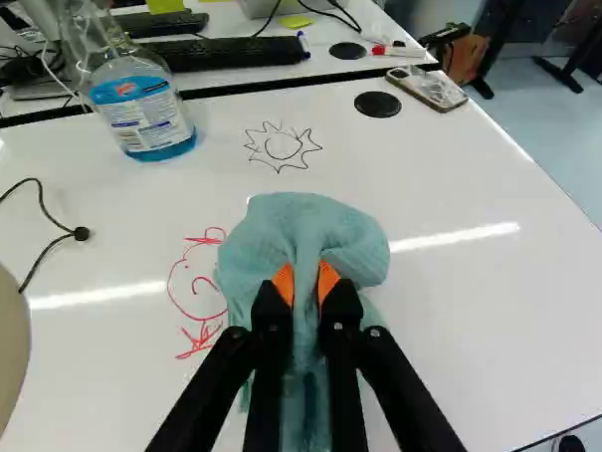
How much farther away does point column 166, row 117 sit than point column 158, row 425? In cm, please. I'd say 14.1 centimetres.
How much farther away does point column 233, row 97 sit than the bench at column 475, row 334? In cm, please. I'd say 24.8 centimetres.
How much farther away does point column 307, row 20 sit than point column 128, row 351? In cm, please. I'd say 43.8 centimetres.
